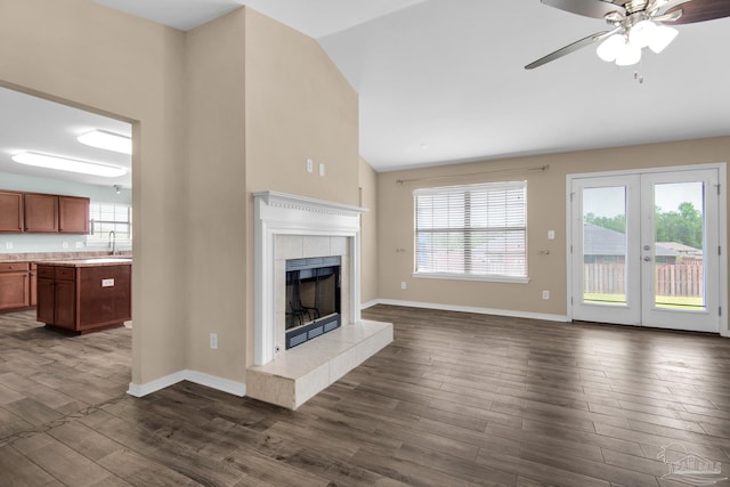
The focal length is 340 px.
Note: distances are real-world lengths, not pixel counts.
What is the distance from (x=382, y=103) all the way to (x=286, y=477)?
12.4ft

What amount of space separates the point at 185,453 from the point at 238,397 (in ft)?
2.24

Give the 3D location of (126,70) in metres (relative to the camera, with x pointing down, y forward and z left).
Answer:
(-1.27, 2.49, 1.75)

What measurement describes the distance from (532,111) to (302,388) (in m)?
3.84

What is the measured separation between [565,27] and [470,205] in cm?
304

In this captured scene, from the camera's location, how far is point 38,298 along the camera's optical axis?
4.42m

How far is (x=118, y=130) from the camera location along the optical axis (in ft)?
12.6

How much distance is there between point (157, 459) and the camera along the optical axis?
1.81m

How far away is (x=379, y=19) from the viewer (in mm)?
2934

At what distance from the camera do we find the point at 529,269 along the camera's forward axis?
5133mm

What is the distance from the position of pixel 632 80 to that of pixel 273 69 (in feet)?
11.1

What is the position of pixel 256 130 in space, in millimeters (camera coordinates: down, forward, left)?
(-887, 2666, 856)

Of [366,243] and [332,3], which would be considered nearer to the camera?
[332,3]

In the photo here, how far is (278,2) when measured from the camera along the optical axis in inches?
104

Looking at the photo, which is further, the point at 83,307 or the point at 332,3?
the point at 83,307

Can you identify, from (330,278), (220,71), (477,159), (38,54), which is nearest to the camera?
(38,54)

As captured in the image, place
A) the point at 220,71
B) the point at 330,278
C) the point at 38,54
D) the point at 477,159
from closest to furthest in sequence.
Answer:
the point at 38,54 → the point at 220,71 → the point at 330,278 → the point at 477,159

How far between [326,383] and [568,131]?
4.21 m

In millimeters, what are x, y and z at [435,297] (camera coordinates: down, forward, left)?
(918, 5809, -1201)

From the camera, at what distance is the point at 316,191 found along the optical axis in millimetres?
3393

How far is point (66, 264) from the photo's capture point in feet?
13.5

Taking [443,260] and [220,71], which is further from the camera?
[443,260]

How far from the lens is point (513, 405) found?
2.42m
